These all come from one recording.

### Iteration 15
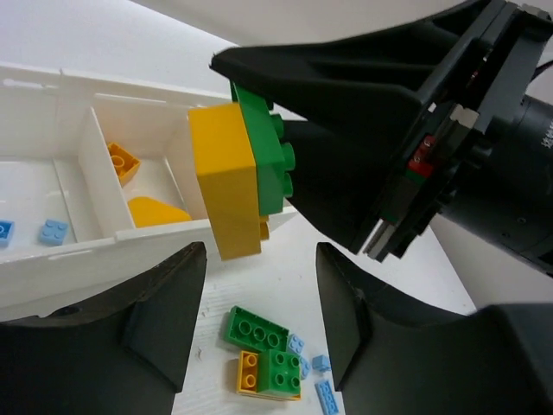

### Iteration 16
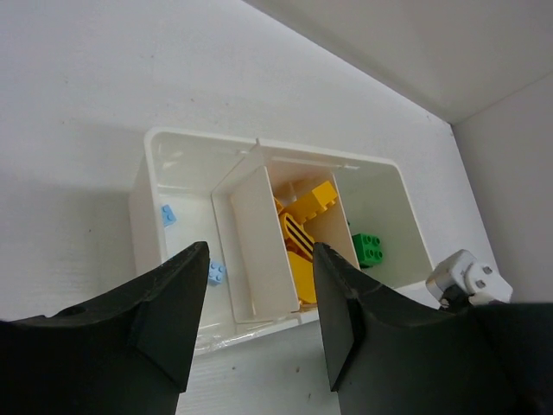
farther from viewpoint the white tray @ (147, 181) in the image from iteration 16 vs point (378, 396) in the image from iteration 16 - The white tray @ (147, 181) in the image from iteration 16
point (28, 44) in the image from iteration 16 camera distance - 11.0 in

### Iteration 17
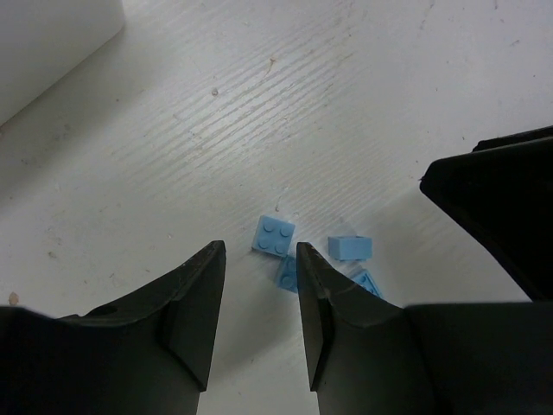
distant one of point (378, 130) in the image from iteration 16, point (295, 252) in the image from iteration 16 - Point (378, 130) in the image from iteration 16

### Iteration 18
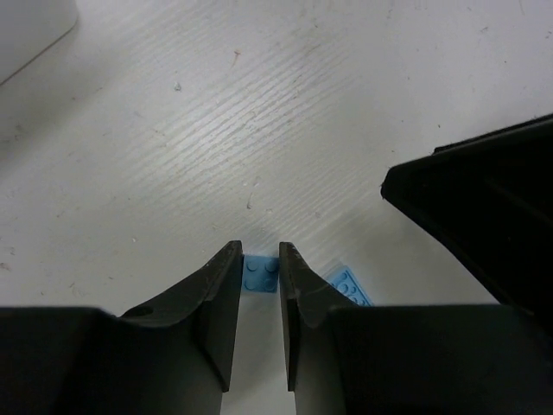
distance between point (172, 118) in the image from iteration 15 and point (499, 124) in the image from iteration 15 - 11.5 in
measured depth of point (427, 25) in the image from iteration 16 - 22.7 in
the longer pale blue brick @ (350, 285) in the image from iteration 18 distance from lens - 6.4 in
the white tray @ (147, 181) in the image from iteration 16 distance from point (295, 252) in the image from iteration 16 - 6.9 in
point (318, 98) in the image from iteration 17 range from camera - 6.7 in
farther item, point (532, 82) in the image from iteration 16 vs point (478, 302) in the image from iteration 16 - Point (532, 82) in the image from iteration 16
